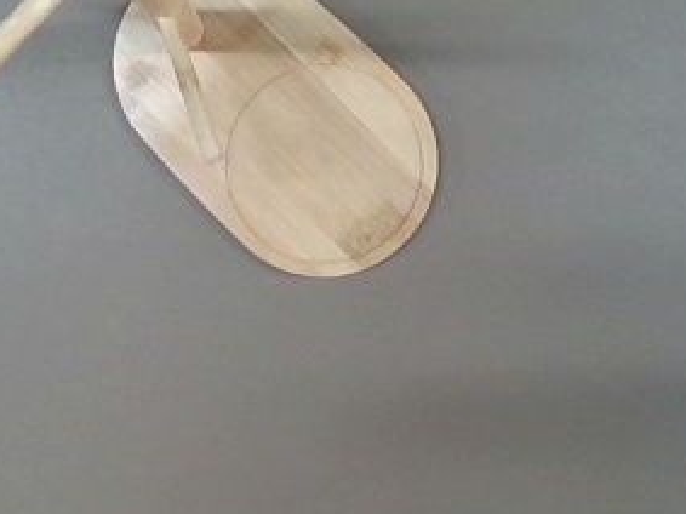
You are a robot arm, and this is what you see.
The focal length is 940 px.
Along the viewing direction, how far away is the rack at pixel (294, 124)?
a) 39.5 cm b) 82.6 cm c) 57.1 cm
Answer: c) 57.1 cm
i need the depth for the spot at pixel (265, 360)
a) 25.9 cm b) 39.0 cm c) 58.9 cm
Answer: c) 58.9 cm
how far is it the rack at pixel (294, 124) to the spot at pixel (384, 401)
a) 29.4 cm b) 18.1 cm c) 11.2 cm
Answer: b) 18.1 cm
